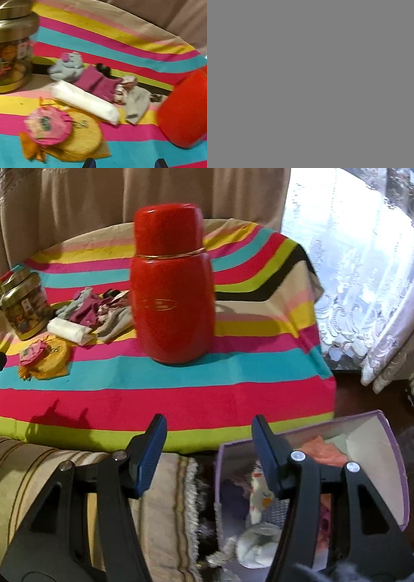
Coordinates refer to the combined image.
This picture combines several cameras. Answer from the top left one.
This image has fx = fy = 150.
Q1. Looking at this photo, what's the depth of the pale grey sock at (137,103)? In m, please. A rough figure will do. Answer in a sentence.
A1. Looking through the camera, the pale grey sock at (137,103) is about 0.35 meters away.

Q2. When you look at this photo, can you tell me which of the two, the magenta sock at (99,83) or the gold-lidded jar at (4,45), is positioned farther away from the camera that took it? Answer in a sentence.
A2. Between the magenta sock at (99,83) and the gold-lidded jar at (4,45), the greater distance from the camera belongs to the magenta sock.

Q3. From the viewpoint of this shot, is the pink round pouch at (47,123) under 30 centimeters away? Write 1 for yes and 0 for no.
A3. 1

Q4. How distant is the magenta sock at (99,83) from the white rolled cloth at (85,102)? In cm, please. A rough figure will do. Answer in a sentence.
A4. A straight line from the white rolled cloth at (85,102) to the magenta sock at (99,83) would be 9 centimeters long.

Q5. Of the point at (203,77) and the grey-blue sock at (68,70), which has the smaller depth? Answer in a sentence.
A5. Of the two, the point at (203,77) and the grey-blue sock at (68,70), the one nearest the camera is the point at (203,77).

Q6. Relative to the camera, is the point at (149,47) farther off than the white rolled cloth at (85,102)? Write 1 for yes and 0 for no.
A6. 1

